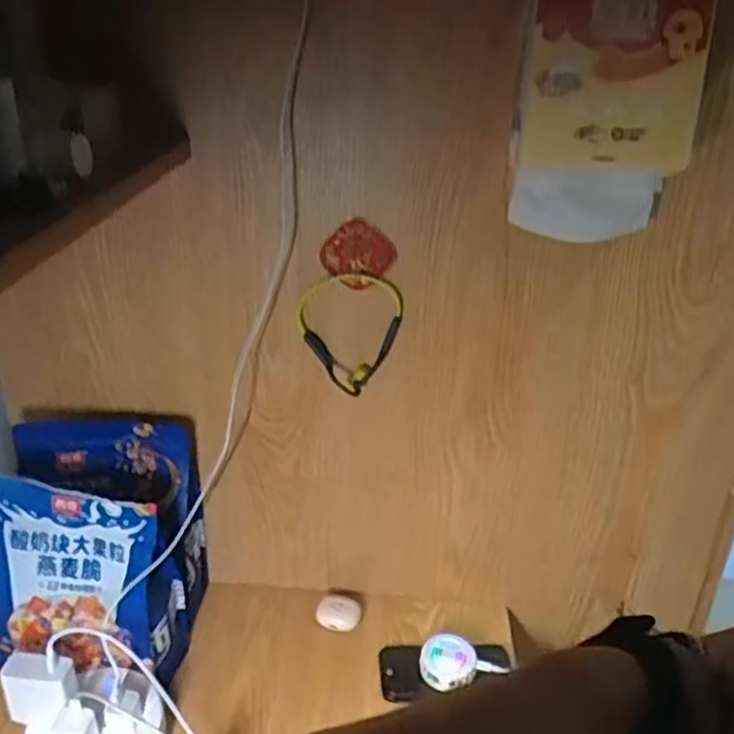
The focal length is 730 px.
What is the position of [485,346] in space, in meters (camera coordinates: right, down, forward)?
(0.125, -0.022, 0.766)

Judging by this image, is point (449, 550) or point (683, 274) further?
point (449, 550)

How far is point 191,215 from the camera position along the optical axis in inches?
28.58

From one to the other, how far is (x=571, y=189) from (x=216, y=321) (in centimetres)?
37.7

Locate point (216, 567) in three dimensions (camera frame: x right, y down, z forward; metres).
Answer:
(-0.186, 0.248, 0.901)

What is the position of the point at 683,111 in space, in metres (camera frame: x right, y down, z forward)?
(0.270, -0.218, 0.622)

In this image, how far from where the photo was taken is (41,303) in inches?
30.53

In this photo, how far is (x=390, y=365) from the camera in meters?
0.783

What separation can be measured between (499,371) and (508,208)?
18.3 cm

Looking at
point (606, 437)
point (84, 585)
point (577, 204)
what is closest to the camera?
point (577, 204)

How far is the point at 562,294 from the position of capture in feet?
2.335

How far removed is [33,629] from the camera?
2.433ft

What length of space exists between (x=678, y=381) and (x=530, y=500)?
212mm

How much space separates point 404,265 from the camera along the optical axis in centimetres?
72.9

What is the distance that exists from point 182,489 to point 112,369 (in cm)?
15.4

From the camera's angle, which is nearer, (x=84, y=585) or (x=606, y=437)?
(x=84, y=585)

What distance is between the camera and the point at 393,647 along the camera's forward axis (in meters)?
0.830

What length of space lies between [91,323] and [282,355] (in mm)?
208

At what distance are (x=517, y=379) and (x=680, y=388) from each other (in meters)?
0.169

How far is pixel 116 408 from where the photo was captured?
0.832 m

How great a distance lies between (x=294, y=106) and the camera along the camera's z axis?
0.675 meters

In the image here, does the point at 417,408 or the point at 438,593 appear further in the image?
the point at 438,593

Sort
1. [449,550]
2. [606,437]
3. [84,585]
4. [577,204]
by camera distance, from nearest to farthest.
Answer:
[577,204] < [84,585] < [606,437] < [449,550]
